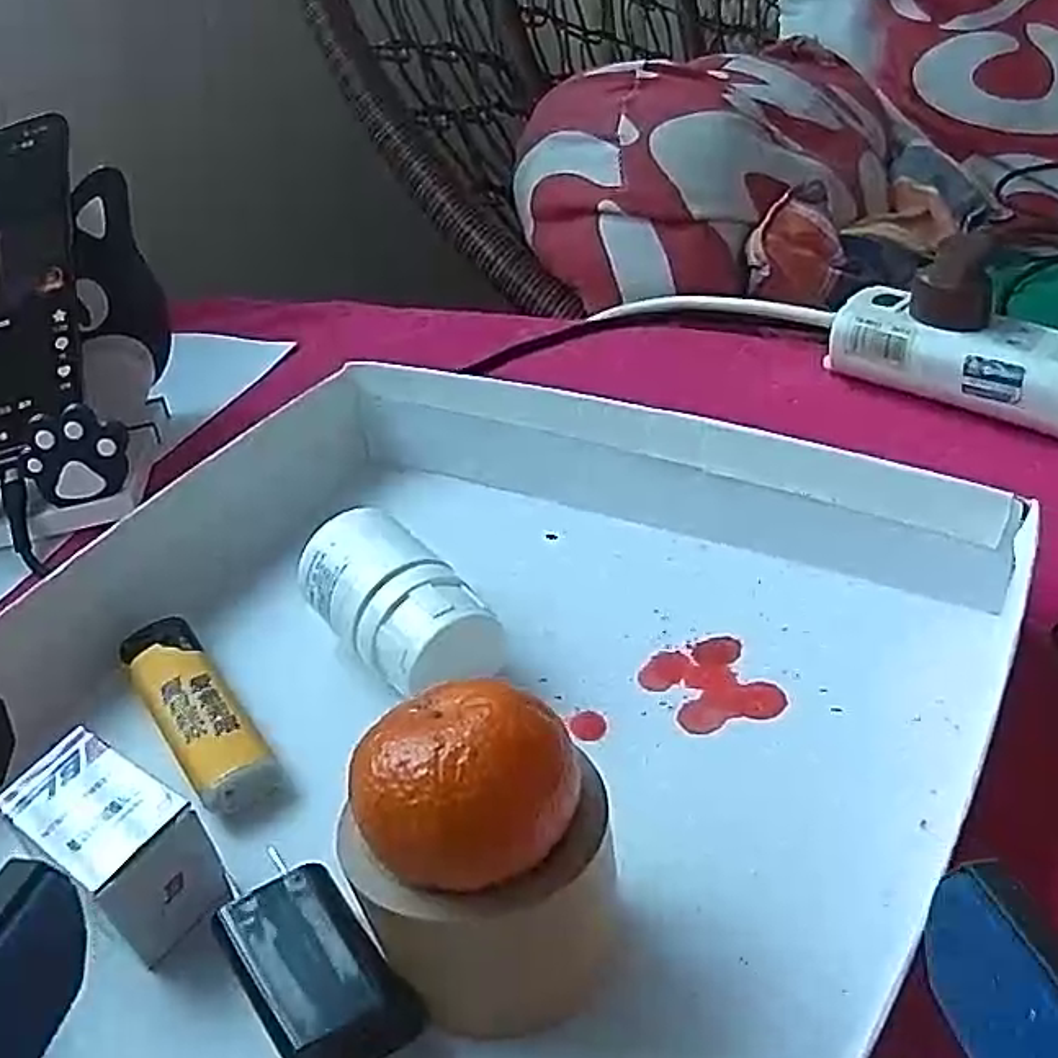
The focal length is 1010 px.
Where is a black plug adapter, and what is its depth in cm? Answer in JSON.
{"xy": [316, 972], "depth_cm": 18.8}
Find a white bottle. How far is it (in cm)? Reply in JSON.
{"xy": [394, 596], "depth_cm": 26.2}
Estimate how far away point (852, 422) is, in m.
0.370
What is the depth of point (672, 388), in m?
0.408
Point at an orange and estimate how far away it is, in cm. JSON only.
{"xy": [463, 787], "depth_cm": 16.2}
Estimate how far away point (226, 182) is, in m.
0.673
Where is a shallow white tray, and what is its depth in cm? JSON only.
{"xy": [983, 555], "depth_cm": 26.4}
